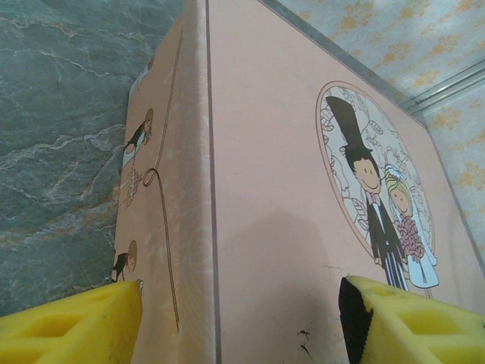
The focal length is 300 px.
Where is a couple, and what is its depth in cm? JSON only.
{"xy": [391, 250], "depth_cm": 13.7}
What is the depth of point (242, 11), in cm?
13.0
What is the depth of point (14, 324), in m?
0.067
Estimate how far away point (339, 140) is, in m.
0.142
